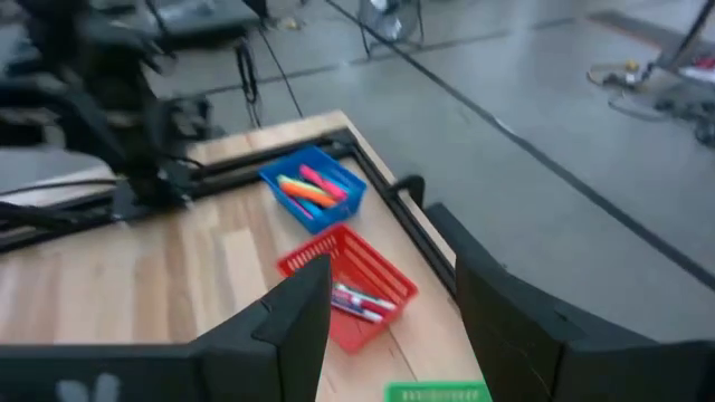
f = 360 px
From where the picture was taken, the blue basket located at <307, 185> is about 61 centimetres away.
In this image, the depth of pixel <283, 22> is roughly 382 centimetres.
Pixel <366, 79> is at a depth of 287 centimetres.
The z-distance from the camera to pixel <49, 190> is 65 centimetres.
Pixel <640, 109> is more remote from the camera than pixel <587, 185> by 55 centimetres.
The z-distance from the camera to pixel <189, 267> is 53 centimetres.
